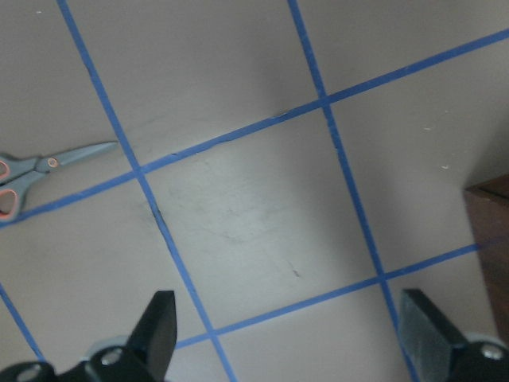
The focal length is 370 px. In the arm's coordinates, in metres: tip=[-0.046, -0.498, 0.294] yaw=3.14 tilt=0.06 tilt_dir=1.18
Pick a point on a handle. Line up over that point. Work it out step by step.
Handle: at (14, 191)
Spot straight below the gripper: (272, 198)
Gap right in the picture ≈ -0.315 m
Gap up in the picture ≈ 0.013 m
Picture right, in the arm's axes = (cos(yaw), sin(yaw)) = (cos(3.14), sin(3.14)) = (-1.000, 0.002)
Picture up, in the arm's axes = (-sin(yaw), cos(yaw)) = (-0.002, -1.000)
Move = gap right · picture right + gap up · picture up = -0.315 · (-1.000, 0.002) + 0.013 · (-0.002, -1.000) = (0.315, -0.014) m
Target = tip + move = (-0.046, -0.498) + (0.315, -0.014) = (0.269, -0.512) m
Distance to move = √(0.315² + (-0.014)²) = 0.315 m
Lined up to begin with (within 0.02 m)? 0.315 ≥ 0.02, so no
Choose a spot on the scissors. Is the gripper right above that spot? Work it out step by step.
Scissors: at (18, 173)
Spot straight below the gripper: (272, 198)
Gap right in the picture ≈ -0.309 m
Gap up in the picture ≈ 0.036 m
Picture right, in the arm's axes = (cos(yaw), sin(yaw)) = (cos(3.14), sin(3.14)) = (-1.000, 0.002)
Picture up, in the arm's axes = (-sin(yaw), cos(yaw)) = (-0.002, -1.000)
Move = gap right · picture right + gap up · picture up = -0.309 · (-1.000, 0.002) + 0.036 · (-0.002, -1.000) = (0.309, -0.037) m
Target = tip + move = (-0.046, -0.498) + (0.309, -0.037) = (0.263, -0.535) m
Distance to move = √(0.309² + (-0.037)²) = 0.311 m
Lined up (within 0.02 m)? 0.311 ≥ 0.02, so no
